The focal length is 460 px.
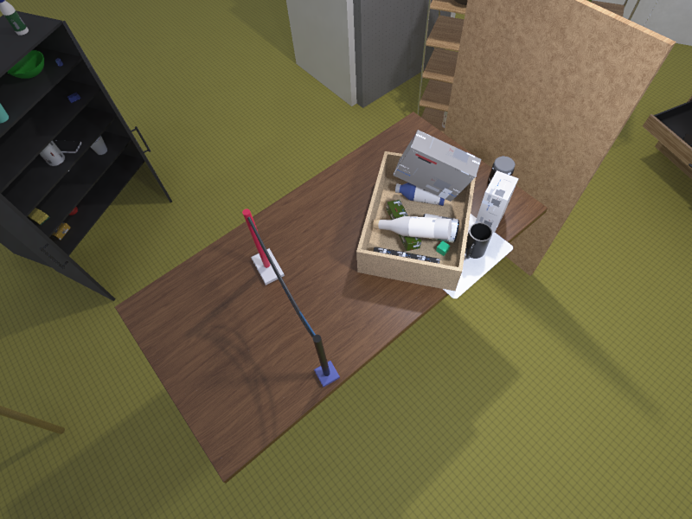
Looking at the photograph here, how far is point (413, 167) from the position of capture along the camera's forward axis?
136.8 cm

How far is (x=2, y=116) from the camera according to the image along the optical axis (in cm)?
188.7

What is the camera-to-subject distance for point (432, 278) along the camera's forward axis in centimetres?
132.9

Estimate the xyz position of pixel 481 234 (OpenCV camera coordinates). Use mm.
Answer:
(418, -76, 1405)

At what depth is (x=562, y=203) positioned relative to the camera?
5.751ft

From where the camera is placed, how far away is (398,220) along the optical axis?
4.460ft

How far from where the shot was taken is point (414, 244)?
1.390 meters

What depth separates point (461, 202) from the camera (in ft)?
4.994

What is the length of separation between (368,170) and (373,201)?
26.4cm

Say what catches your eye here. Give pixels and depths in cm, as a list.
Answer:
- bottle (417, 227): 132.7 cm
- box (437, 166): 132.1 cm

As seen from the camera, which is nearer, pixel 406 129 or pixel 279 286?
pixel 279 286

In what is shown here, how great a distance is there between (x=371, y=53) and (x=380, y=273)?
1.697 meters

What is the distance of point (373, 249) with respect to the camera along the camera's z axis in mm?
1444

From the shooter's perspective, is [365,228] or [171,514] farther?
[171,514]

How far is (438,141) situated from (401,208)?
0.253 meters

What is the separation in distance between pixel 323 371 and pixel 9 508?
60.68 inches

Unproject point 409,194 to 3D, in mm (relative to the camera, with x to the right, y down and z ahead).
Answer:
(208, -214, 1491)

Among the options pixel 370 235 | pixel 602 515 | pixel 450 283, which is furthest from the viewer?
pixel 602 515
